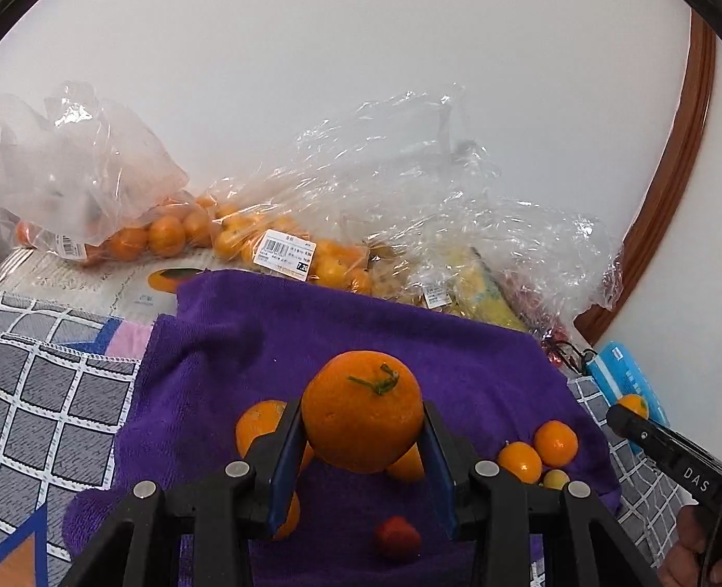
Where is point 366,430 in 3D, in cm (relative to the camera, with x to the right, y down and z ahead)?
(0.2, 4.1, 8.9)

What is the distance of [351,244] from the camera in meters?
0.327

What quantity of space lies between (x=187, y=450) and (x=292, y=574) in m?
0.074

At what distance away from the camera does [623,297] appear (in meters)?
0.521

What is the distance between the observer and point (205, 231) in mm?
296

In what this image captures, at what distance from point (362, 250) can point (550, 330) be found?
0.845 feet

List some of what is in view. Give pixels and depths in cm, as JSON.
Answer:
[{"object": "stemmed orange", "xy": [362, 417], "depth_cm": 9.0}, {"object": "purple towel", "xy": [315, 341], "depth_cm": 24.1}]

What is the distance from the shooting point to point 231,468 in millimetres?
69

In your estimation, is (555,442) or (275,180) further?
(275,180)

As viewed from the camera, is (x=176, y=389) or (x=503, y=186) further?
(x=503, y=186)

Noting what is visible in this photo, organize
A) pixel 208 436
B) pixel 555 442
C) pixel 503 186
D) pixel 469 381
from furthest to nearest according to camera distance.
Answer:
pixel 503 186 > pixel 469 381 > pixel 555 442 > pixel 208 436

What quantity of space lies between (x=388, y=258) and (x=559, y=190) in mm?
322

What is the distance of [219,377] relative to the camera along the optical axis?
0.163 m

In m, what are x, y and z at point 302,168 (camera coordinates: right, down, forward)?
(-0.056, -0.121, 0.289)

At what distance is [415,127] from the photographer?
27.4cm

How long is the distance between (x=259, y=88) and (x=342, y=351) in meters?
0.286

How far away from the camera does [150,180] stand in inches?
7.82

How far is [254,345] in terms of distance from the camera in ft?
0.690
